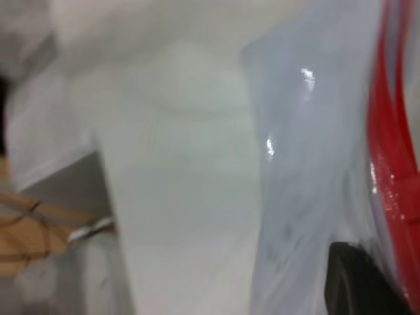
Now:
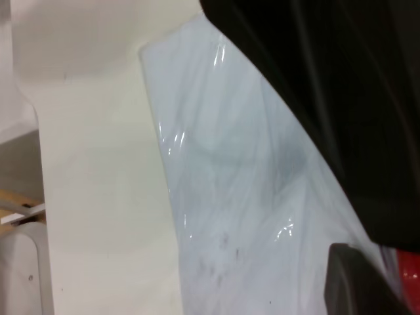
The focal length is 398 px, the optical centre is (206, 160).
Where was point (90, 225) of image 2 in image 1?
[154, 221]
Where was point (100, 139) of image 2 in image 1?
[154, 147]
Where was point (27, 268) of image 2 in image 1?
[100, 274]
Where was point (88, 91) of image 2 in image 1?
[140, 107]
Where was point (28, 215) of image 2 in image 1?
[93, 231]
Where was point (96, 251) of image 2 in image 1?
[162, 243]
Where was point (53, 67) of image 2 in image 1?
[108, 90]
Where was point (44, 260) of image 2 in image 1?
[115, 265]
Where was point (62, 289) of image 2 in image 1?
[137, 279]
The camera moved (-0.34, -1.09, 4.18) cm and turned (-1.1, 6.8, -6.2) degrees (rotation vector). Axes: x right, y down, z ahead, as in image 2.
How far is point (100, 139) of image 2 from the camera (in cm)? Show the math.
In image 1: (154, 147)
Lens distortion: small
With the camera's turn undone = (154, 147) rotated by (1.1, -6.8, 6.2) degrees = (107, 131)
Parallax in y = 131 - 139 = -8 px, too small to triangulate
Depth by eye ~ 37.1 cm
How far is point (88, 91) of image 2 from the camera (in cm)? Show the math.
In image 1: (140, 107)
Lens distortion: small
With the camera's turn undone = (140, 107) rotated by (1.1, -6.8, 6.2) degrees = (97, 88)
Parallax in x = 97 - 88 = 9 px, too small to triangulate
Depth by eye ~ 39.3 cm
